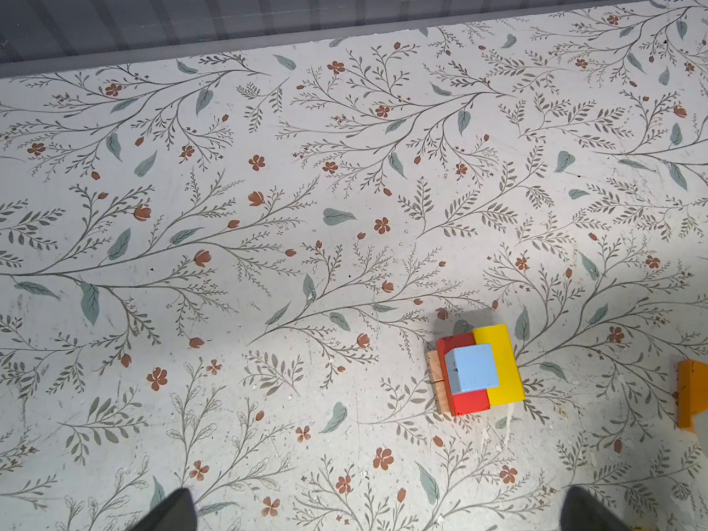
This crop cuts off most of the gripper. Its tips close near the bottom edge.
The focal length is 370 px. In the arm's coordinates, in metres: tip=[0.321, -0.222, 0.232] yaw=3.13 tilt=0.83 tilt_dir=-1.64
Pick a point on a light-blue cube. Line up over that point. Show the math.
Light-blue cube: pixel (472, 367)
Going straight down, the gripper lands at: (357, 468)
Gap right in the picture ≈ 0.083 m
Gap up in the picture ≈ 0.065 m
Picture right, in the arm's axes = (cos(yaw), sin(yaw)) = (cos(3.13), sin(3.13)) = (-1.000, 0.012)
Picture up, in the arm's axes = (-sin(yaw), cos(yaw)) = (-0.012, -1.000)
Move = gap right · picture right + gap up · picture up = 0.083 · (-1.000, 0.012) + 0.065 · (-0.012, -1.000) = (-0.084, -0.064) m
Goal = tip + move = (0.321, -0.222) + (-0.084, -0.064) = (0.237, -0.286) m
Distance to move = √((-0.084)² + (-0.064)²) = 0.106 m
Lined up before moving (within 0.02 m)? 0.106 ≥ 0.02, so no
